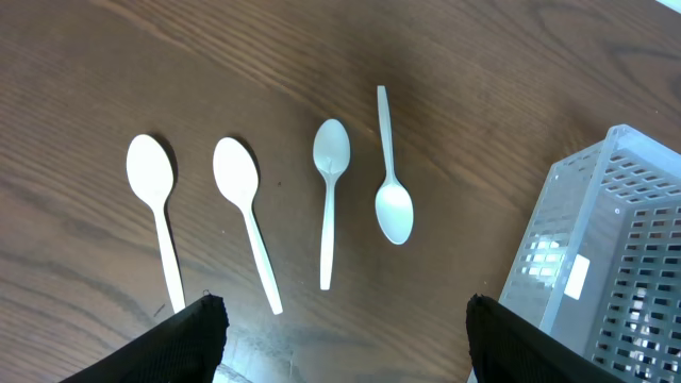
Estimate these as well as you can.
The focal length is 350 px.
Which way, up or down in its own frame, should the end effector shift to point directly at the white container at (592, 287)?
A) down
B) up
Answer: A) down
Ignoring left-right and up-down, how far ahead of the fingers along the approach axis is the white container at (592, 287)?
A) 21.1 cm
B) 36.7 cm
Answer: A) 21.1 cm
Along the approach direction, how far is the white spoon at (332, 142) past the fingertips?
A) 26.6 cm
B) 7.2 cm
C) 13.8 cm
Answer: A) 26.6 cm
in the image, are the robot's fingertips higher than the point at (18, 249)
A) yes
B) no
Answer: B) no
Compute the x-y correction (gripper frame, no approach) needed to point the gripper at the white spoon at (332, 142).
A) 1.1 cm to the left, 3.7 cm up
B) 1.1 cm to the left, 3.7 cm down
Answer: B) 1.1 cm to the left, 3.7 cm down
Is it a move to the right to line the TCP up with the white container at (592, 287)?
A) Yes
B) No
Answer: A) Yes
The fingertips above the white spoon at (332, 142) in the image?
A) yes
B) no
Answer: B) no
